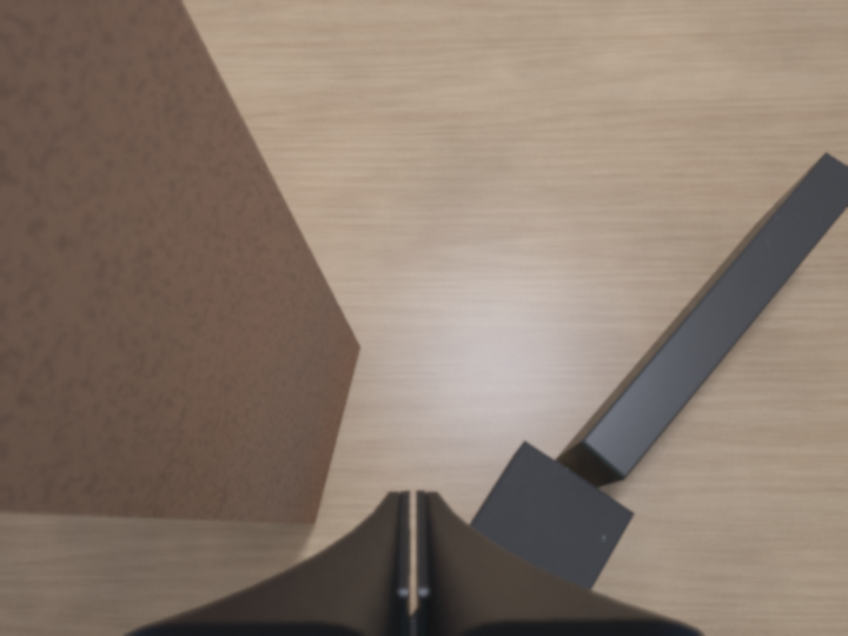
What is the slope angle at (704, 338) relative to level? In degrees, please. 0
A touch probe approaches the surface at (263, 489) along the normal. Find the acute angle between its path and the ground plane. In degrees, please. 0
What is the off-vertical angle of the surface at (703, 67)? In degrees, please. 90
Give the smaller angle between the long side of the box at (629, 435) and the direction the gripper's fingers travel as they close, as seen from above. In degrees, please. 47
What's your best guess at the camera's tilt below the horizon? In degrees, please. 72
